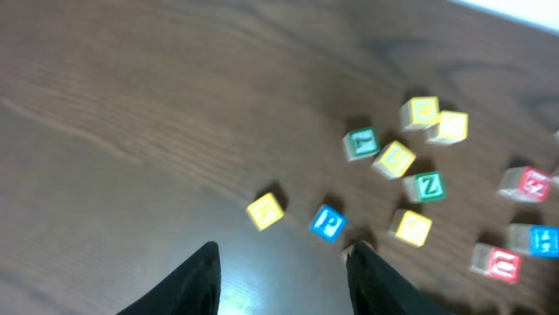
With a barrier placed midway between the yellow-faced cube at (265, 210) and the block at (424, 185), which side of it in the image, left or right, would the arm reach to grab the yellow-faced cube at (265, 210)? left
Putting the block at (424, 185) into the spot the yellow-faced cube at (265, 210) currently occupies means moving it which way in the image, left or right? left
